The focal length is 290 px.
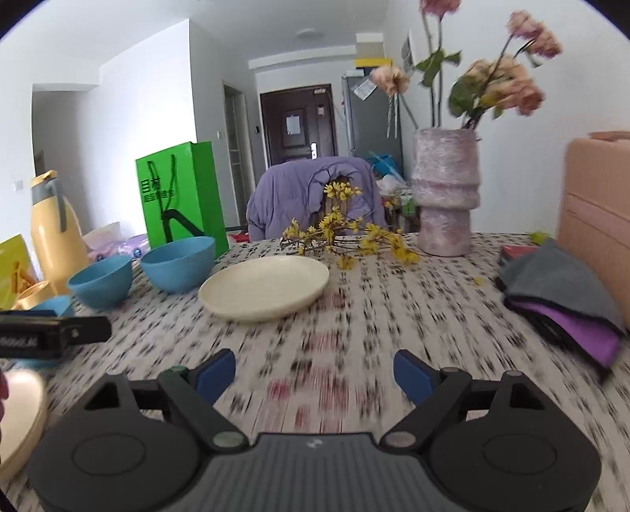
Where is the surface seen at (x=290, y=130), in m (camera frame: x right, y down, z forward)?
(-0.421, -2.524, 4.337)

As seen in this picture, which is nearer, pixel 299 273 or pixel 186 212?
pixel 299 273

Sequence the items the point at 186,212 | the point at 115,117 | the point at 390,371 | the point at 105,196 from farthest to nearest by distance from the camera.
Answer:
the point at 105,196
the point at 115,117
the point at 186,212
the point at 390,371

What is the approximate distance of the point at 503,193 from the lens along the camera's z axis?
827 mm

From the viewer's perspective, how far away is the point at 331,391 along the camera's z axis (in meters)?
0.252

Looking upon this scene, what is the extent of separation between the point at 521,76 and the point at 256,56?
467.2 cm

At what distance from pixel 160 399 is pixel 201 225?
559 millimetres

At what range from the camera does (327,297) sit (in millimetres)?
415

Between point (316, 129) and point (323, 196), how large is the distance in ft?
12.381

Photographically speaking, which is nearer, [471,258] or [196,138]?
[471,258]

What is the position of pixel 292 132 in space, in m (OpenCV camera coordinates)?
(-0.394, -2.502, 4.342)

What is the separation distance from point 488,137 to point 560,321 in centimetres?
94.2

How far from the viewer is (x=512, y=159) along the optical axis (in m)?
0.717

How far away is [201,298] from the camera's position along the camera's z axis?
38.7 centimetres

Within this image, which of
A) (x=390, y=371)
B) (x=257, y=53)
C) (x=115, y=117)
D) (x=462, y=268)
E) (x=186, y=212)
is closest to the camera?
(x=390, y=371)

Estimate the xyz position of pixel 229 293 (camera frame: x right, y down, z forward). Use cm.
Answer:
(-14.0, 1.5, 45.8)

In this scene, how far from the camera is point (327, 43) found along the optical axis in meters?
3.131

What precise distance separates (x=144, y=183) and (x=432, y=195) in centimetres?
60.7

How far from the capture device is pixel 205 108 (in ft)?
8.336

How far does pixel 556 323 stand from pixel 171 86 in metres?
3.299

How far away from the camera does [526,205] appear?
67.9 centimetres

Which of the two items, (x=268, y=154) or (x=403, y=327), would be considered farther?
(x=268, y=154)

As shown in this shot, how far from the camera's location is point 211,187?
23.68 inches
